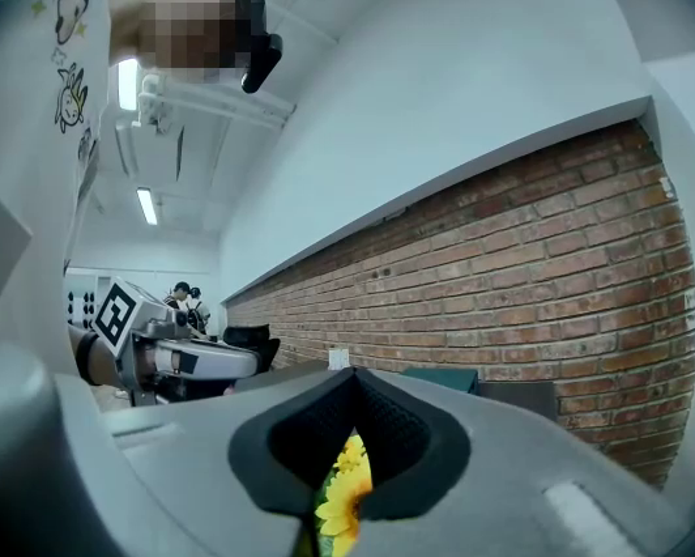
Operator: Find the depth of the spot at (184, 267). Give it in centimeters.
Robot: 344.3 cm
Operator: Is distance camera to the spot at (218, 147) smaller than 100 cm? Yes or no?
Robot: no
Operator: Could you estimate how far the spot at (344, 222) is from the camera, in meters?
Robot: 0.838 m
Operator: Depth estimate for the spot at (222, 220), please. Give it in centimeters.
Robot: 345.0 cm
